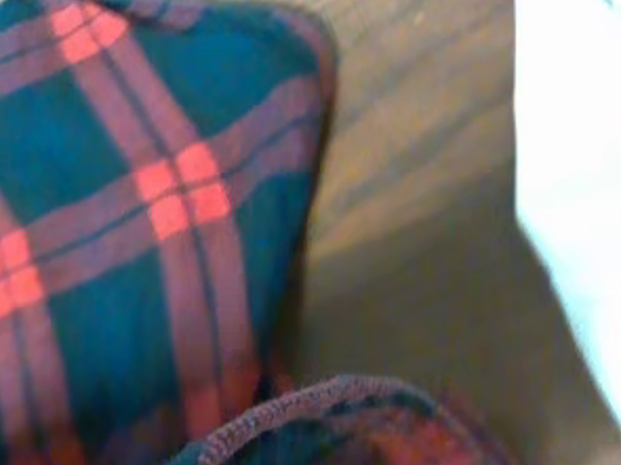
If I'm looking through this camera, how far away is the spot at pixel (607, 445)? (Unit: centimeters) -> It's about 17.6 centimeters away.
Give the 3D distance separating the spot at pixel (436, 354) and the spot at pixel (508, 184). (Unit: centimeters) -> Estimated: 5.1 centimeters.
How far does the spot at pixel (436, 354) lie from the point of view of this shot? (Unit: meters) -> Approximately 0.194 meters.
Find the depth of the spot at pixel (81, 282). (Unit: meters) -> Approximately 0.222 meters.
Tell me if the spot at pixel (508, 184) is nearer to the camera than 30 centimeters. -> yep
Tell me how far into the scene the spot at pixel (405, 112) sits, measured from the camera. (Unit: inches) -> I'd estimate 8.6 inches.
